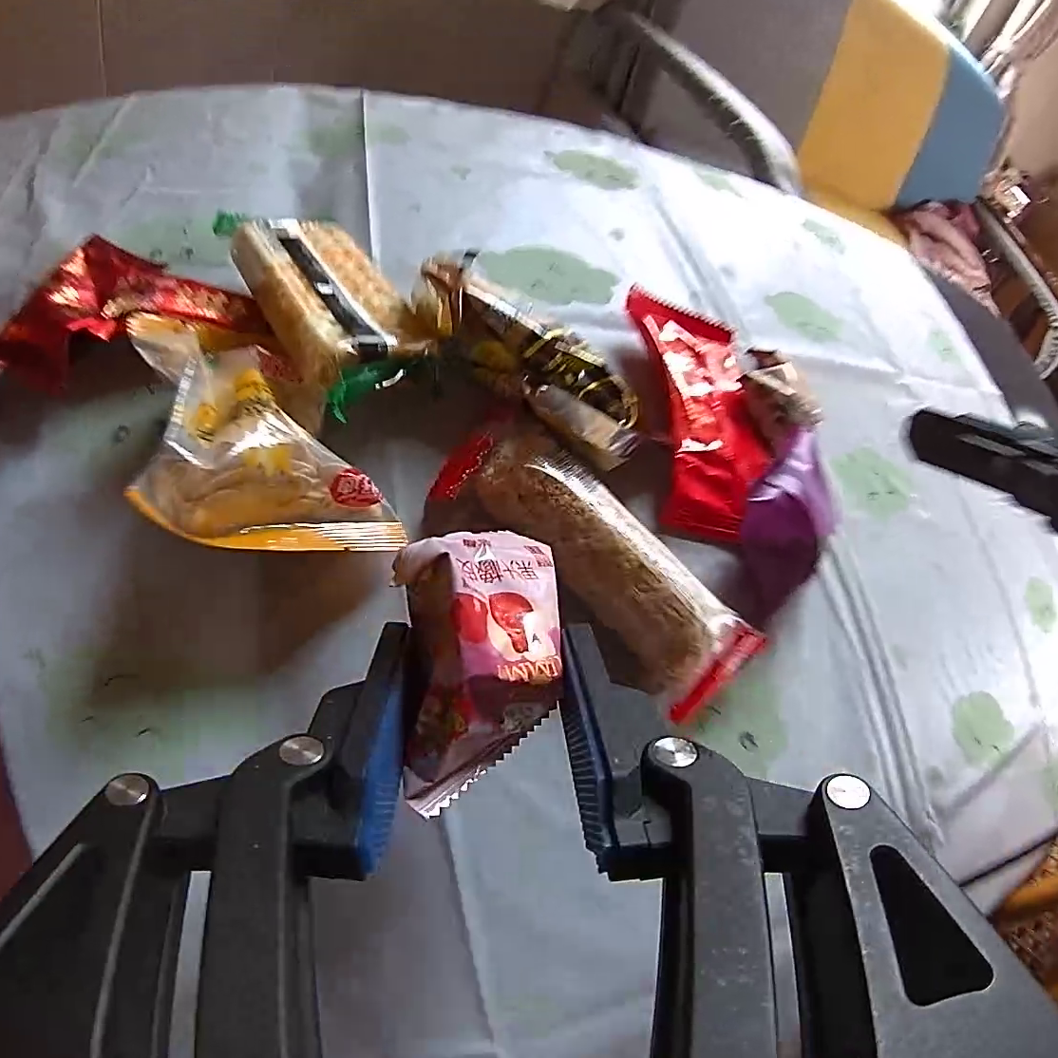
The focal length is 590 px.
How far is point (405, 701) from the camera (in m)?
0.10
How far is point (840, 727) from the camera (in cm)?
18.3
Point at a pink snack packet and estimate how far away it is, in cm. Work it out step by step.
Pixel: (485, 622)
Edge pixels: (428, 675), (561, 669)
Size in the image = sqrt((561 - 428)**2 + (675 - 669)**2) = 133 px
True size ~ 2.3 cm
Depth = focal length * true size / size in the image = 590 * 2.3 / 133 = 10.2 cm
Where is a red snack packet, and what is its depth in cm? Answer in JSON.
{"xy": [723, 455], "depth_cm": 21.8}
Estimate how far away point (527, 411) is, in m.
0.20
